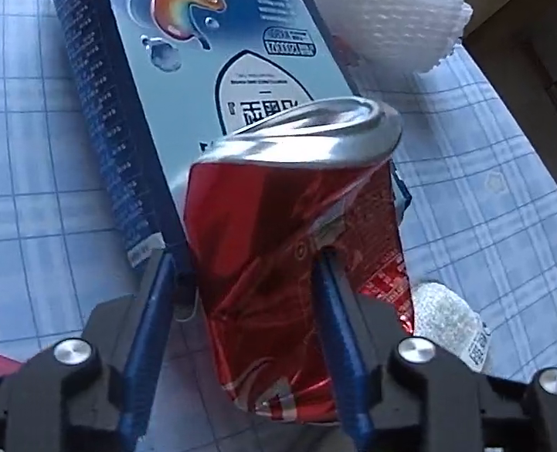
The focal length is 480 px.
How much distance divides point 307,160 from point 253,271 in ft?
0.10

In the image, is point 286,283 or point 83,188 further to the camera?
point 83,188

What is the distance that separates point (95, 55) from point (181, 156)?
0.05 meters

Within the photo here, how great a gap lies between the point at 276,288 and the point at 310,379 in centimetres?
2.9

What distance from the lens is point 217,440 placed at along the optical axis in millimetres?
161

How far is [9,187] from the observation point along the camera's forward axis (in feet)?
0.49

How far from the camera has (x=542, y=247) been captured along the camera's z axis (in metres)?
0.31

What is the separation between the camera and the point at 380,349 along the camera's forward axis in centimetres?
8.9

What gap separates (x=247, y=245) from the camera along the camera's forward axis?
117 millimetres

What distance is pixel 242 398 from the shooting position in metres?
0.13

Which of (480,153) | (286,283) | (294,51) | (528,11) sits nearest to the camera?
(286,283)

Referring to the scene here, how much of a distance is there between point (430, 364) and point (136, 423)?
52mm

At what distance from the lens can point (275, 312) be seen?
0.13 metres

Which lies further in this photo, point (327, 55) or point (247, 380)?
point (327, 55)

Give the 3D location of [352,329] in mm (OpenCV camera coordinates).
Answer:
(15, 21, 93)

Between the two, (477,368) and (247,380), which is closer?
(247,380)

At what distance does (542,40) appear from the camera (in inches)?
109.15

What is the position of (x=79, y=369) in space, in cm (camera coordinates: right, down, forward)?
(-3.3, 2.6, 7.5)

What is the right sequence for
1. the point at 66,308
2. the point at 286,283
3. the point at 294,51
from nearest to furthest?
1. the point at 286,283
2. the point at 66,308
3. the point at 294,51

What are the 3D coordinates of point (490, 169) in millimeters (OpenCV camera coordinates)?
(153, -36, 318)

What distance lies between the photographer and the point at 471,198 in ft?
1.00

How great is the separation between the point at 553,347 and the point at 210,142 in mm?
281

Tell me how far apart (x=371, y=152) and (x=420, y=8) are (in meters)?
0.19
